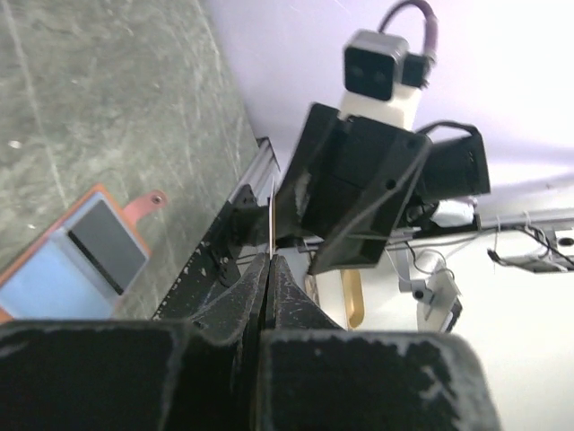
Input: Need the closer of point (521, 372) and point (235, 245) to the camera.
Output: Point (235, 245).
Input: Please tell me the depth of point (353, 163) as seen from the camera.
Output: About 0.268 m.
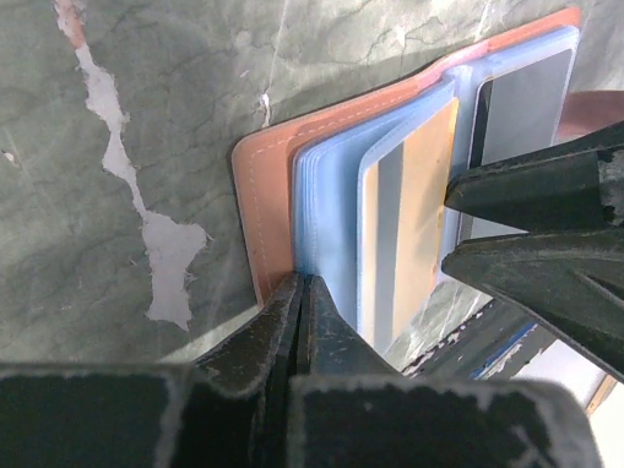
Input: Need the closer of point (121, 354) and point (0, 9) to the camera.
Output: Point (0, 9).
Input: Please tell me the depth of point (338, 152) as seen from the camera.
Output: About 0.123 m.
